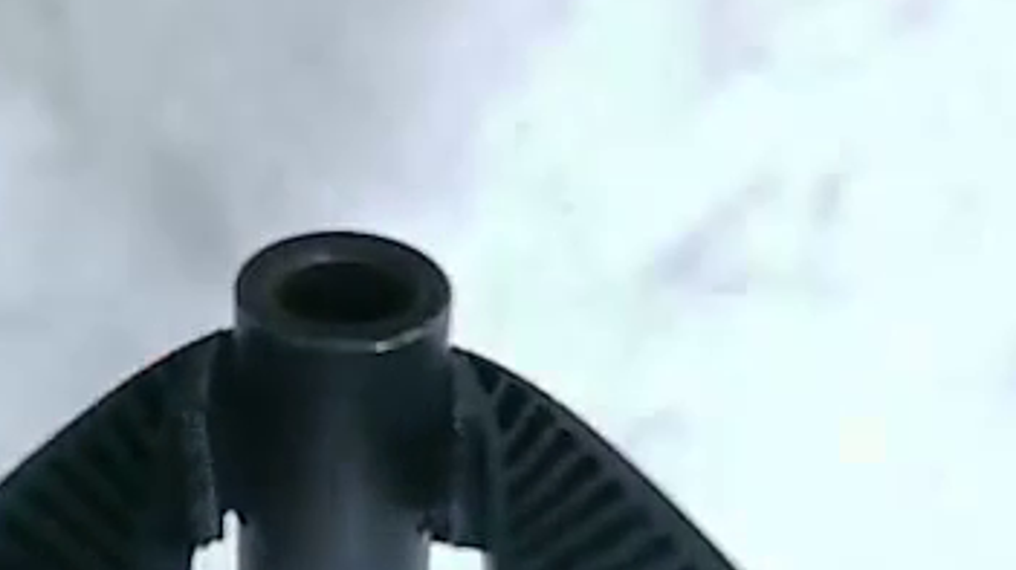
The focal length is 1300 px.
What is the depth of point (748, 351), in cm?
16.3
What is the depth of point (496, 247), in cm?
15.7
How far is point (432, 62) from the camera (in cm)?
14.9
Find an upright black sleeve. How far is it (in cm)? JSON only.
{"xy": [340, 438], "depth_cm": 11.9}
